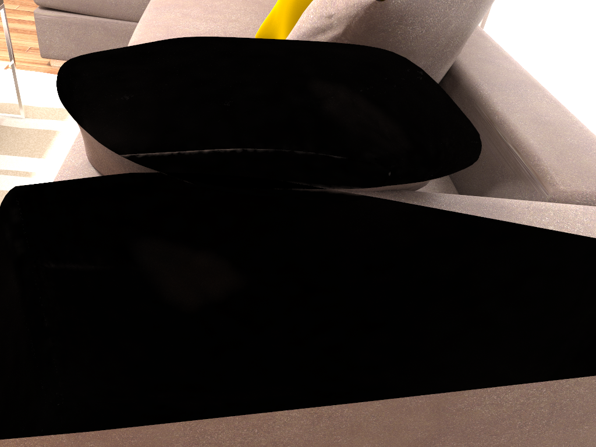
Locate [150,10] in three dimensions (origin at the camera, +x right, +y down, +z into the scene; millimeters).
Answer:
(-593, -857, 2073)

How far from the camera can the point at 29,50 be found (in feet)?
9.59

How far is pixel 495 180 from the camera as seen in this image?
3.90ft

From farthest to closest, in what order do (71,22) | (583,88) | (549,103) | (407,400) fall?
1. (71,22)
2. (583,88)
3. (549,103)
4. (407,400)

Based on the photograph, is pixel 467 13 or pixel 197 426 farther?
pixel 467 13

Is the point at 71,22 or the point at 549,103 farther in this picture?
the point at 71,22

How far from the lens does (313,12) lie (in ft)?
3.63

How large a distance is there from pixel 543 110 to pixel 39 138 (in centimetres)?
196

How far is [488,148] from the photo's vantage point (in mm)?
1236

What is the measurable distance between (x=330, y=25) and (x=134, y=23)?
77.2 inches

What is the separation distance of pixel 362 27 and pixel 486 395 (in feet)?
2.28

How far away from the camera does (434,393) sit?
1342mm

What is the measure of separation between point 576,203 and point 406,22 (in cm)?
48

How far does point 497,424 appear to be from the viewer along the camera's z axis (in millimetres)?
943

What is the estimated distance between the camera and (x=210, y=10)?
6.88 feet

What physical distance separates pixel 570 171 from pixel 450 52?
16.5 inches

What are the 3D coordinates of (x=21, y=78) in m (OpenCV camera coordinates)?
(-1.40, -0.73, 2.62)

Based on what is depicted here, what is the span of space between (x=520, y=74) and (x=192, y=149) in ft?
3.13

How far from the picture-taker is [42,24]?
2.64 m

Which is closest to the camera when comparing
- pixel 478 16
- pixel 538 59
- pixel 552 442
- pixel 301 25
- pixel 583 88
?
pixel 552 442

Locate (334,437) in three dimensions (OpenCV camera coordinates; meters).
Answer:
(0.07, 0.39, 0.93)

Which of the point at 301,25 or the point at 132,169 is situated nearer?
the point at 132,169

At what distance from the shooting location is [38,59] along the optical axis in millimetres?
2852
